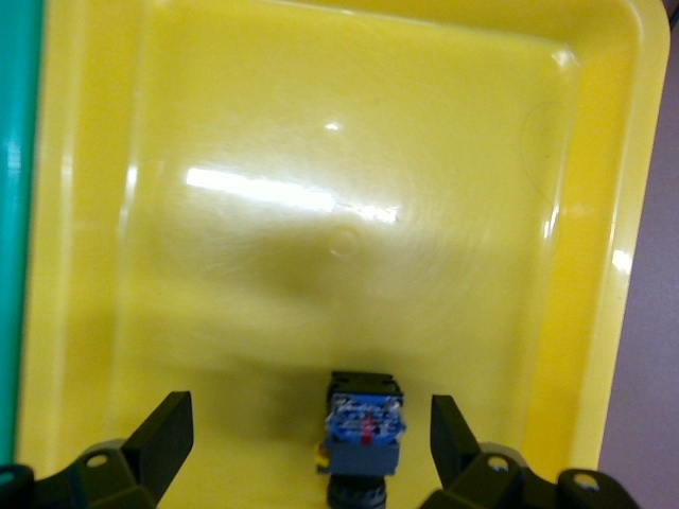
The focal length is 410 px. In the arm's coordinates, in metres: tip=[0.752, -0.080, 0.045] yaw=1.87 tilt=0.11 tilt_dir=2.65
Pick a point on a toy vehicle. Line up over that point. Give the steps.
Toy vehicle: at (362, 428)
Going straight down, the gripper lands at: (313, 371)
Error right in the picture ≈ 0.021 m
Error up in the picture ≈ -0.019 m
Picture right, in the arm's axes = (cos(yaw), sin(yaw)) = (cos(1.87), sin(1.87)) = (-0.295, 0.956)
Picture up, in the arm's axes = (-sin(yaw), cos(yaw)) = (-0.956, -0.295)
Move = error right · picture right + error up · picture up = 0.021 · (-0.295, 0.956) + (-0.019) · (-0.956, -0.295) = (0.012, 0.026) m
New position = tip + move = (0.752, -0.080) + (0.012, 0.026) = (0.764, -0.054) m
Length of the move = √(0.012² + 0.026²) = 0.029 m
Lined up before moving (within 0.02 m)? 0.029 ≥ 0.02, so no
